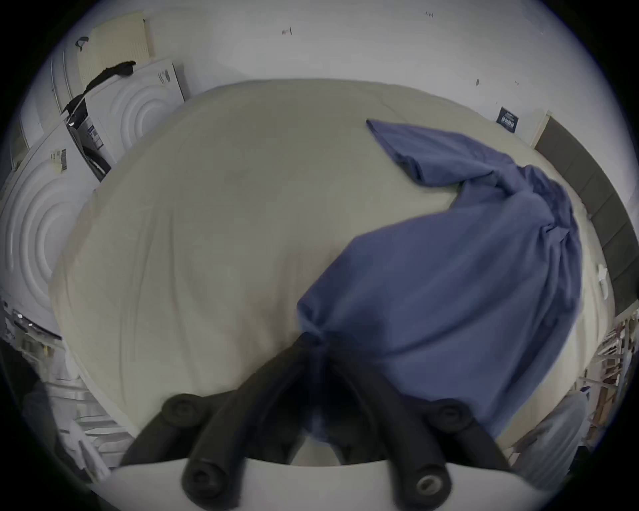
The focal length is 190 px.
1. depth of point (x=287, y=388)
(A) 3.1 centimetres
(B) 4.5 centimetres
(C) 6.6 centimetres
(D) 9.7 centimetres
C
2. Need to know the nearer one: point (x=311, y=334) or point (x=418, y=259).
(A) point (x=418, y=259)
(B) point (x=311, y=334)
B
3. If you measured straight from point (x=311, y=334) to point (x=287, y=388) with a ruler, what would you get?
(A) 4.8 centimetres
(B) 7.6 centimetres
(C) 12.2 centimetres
A
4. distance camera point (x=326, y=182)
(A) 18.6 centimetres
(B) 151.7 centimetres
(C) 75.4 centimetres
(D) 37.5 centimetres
A
